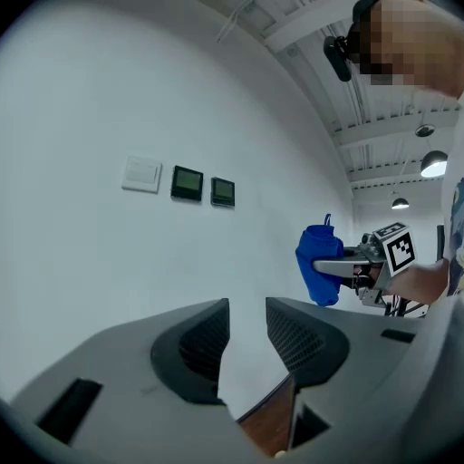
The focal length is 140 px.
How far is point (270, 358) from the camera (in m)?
0.522
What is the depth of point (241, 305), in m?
0.448
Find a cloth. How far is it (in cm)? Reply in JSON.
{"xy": [318, 245], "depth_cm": 22.2}
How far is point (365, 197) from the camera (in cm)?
350.8
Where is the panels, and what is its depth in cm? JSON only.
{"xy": [188, 182], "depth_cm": 35.2}
